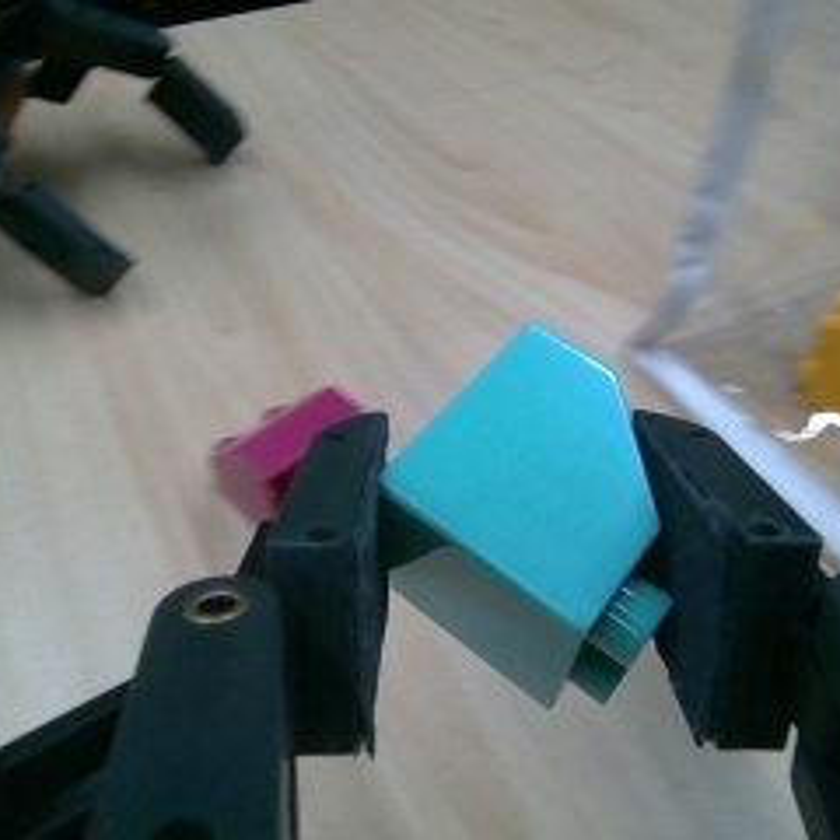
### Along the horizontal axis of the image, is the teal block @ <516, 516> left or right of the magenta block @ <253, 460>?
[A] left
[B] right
[B] right

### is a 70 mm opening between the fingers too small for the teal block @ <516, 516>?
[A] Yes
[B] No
[B] No

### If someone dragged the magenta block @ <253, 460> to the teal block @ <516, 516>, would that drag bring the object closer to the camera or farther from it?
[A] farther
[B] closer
[B] closer

